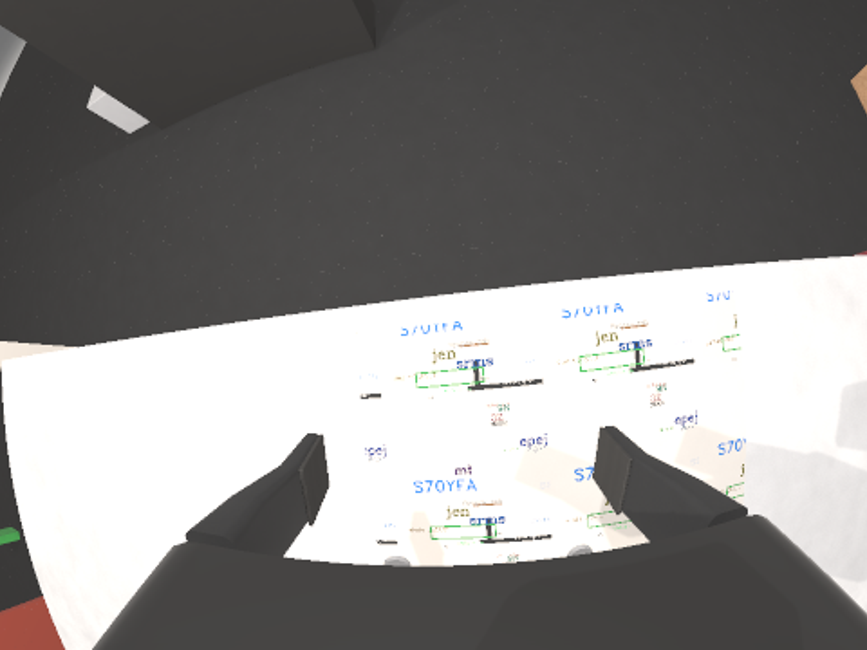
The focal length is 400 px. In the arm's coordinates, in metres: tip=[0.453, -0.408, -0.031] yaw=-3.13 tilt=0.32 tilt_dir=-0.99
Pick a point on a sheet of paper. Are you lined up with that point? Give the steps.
Sheet of paper: at (531, 419)
Where the gripper would land: (478, 429)
Gap right in the picture ≈ 0.027 m
Gap up in the picture ≈ 0.005 m
Picture right, in the arm's axes = (cos(yaw), sin(yaw)) = (cos(-3.13), sin(-3.13)) = (-1.000, -0.012)
Picture up, in the arm's axes = (-sin(yaw), cos(yaw)) = (0.012, -1.000)
Move = gap right × picture right + gap up × picture up = 0.027 × (-1.000, -0.012) + 0.005 × (0.012, -1.000) = (-0.027, -0.005) m
Goal = tip + move = (0.453, -0.408) + (-0.027, -0.005) = (0.426, -0.413) m
Distance to move = √((-0.027)² + (-0.005)²) = 0.027 m
Lined up (within 0.02 m)? 0.027 ≥ 0.02, so no
